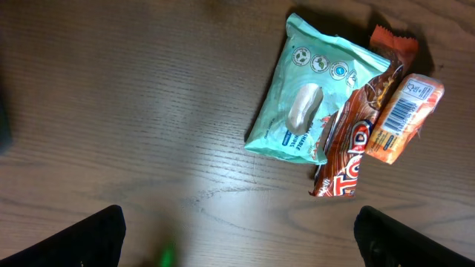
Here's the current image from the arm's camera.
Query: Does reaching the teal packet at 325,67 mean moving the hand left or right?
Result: right
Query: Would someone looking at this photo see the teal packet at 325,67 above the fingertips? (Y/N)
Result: Y
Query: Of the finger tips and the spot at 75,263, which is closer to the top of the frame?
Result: the finger tips
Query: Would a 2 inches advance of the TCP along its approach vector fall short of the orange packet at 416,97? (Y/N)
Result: Y
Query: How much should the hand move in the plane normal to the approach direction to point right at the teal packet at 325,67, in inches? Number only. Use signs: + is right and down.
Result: [2.6, -1.5]
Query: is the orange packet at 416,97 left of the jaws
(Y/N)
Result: N
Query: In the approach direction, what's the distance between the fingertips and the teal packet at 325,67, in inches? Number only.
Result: 4.4
